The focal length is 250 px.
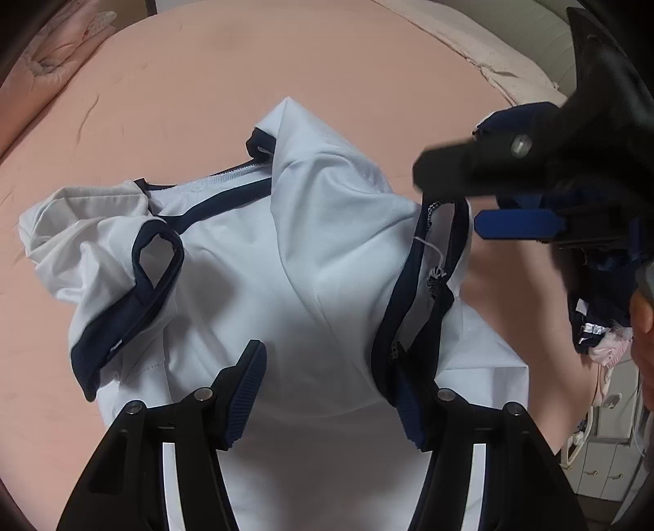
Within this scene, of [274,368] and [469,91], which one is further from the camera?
[469,91]

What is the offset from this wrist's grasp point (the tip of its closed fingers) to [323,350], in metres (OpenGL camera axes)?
(0.000, -0.006, -0.003)

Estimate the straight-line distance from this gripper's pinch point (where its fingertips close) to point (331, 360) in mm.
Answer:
12

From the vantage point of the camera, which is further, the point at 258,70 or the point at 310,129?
the point at 258,70

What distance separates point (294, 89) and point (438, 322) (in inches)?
10.54

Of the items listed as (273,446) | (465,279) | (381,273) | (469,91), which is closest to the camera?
(381,273)

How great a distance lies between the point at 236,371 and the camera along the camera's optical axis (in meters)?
0.092

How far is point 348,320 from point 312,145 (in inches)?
3.25

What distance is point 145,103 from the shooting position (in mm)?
192

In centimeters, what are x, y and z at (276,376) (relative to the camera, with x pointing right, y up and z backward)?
(-2.6, -5.7, -13.3)

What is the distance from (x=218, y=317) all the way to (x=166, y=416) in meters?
0.080

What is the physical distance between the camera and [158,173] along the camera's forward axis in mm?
173

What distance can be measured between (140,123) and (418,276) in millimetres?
306

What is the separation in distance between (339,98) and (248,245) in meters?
0.200

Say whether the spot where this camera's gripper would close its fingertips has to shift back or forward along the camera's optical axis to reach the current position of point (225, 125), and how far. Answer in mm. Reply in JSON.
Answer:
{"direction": "forward", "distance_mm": 64}

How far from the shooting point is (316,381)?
0.440 feet

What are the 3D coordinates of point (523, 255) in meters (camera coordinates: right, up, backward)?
(0.217, 0.023, -0.209)

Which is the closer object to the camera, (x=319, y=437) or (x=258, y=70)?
(x=319, y=437)

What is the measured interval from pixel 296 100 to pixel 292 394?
0.264m

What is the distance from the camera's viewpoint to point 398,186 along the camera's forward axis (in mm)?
203

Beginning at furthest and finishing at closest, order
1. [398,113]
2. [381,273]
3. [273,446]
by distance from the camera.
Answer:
1. [398,113]
2. [273,446]
3. [381,273]

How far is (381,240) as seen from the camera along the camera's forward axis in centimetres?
10.4

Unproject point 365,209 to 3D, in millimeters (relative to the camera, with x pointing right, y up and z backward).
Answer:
(18, 28, -103)

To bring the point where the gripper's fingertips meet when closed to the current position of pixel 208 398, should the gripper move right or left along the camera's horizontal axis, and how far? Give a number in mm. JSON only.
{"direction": "left", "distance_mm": 39}

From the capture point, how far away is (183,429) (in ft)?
0.185

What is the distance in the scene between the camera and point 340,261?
0.356 feet

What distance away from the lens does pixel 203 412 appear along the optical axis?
0.067 m
